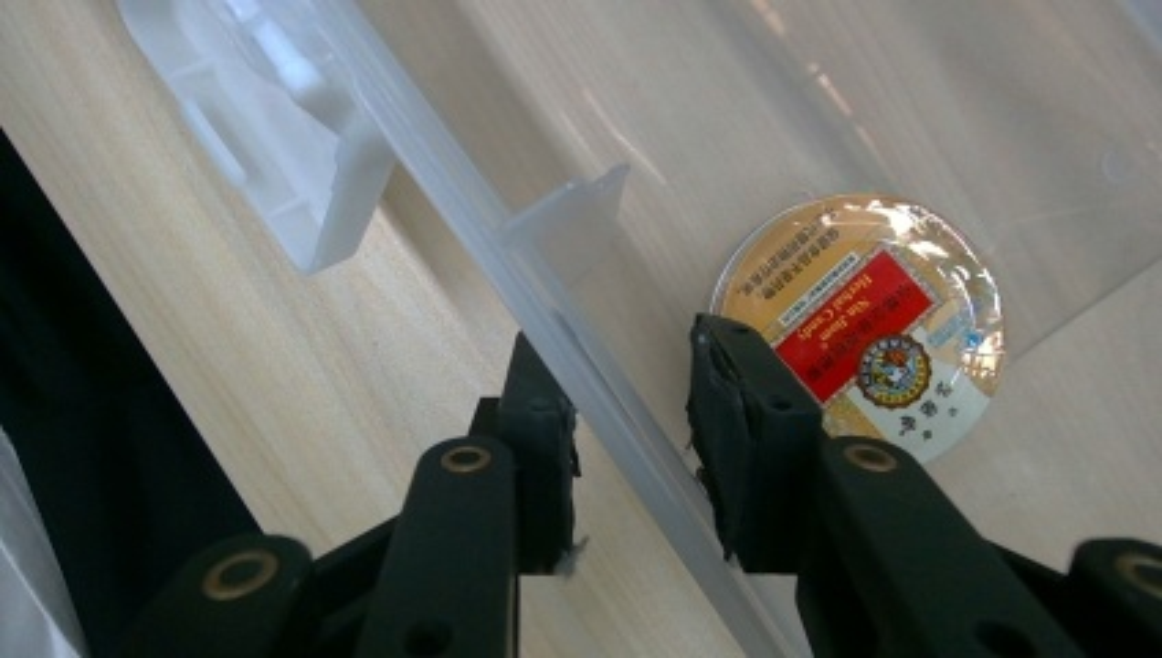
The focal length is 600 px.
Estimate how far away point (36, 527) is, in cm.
22.1
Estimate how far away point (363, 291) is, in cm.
17.2
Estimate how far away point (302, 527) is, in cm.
17.3
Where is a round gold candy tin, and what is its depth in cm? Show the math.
Position in the image: (856, 281)
Opposite edges: (781, 214), (976, 418)
Apparent size = √((976 - 781)² + (418 - 214)²) = 282 px
Actual size ≈ 6.9 cm
Depth = focal length · actual size / apparent size = 600 · 6.9 / 282 = 14.7 cm
